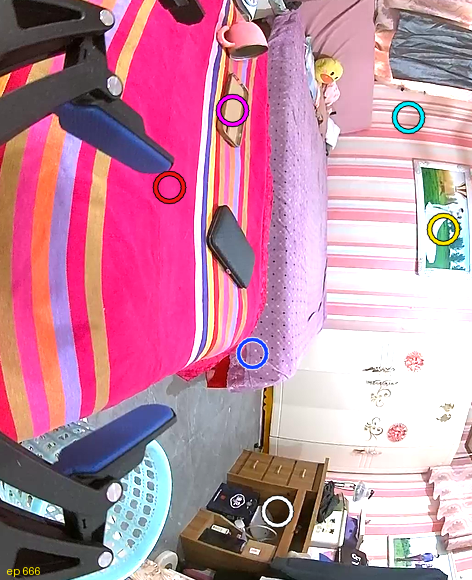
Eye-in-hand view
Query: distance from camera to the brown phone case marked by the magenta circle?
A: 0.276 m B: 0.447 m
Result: B
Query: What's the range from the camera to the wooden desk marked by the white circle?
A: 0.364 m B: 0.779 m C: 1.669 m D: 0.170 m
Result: C
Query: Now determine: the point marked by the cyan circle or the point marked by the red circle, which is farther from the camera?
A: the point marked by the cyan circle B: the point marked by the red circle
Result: A
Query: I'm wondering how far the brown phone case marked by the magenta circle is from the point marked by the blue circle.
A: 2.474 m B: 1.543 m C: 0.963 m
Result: C
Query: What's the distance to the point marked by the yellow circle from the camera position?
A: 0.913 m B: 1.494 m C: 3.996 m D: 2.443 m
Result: D
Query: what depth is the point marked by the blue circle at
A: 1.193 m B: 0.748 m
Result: A
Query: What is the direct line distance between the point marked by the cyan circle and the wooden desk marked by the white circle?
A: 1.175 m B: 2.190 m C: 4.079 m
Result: C
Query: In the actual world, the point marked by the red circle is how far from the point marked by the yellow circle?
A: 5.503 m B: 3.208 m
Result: B
